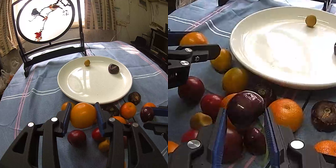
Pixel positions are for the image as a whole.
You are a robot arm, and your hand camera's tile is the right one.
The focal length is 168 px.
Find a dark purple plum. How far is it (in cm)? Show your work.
Pixel: (246, 108)
Edge pixels: (231, 122), (257, 93)
Size in the image = sqrt((257 - 231)^2 + (122 - 93)^2) = 39 px
True size ≈ 2.8 cm
Depth = focal length * true size / size in the image = 168 * 2.8 / 39 = 12.1 cm
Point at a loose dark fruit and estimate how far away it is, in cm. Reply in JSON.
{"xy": [327, 116], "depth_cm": 17.2}
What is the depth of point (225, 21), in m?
0.416
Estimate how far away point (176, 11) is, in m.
0.525
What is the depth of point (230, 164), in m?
0.164
